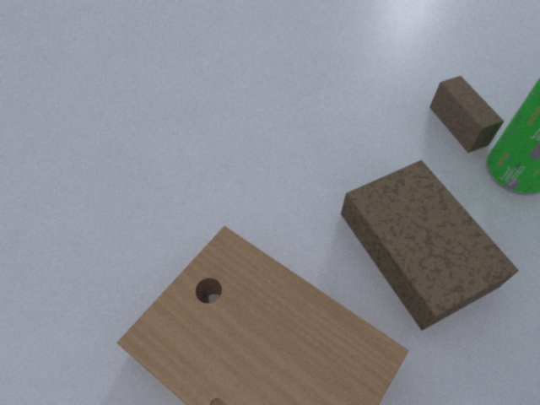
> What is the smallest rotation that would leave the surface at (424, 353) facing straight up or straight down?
approx. 0°
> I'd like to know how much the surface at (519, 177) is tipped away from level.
approx. 90°
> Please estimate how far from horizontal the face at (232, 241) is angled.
approx. 0°
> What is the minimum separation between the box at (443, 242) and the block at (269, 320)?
approx. 0.03 meters
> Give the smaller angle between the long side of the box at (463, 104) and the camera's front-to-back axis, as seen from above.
approx. 22°
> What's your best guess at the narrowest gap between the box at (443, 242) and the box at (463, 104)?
approx. 0.06 meters
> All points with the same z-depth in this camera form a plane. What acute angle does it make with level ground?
approx. 33°
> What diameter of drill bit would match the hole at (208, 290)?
approx. 0.02 meters
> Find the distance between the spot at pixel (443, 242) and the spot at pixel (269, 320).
approx. 0.13 meters
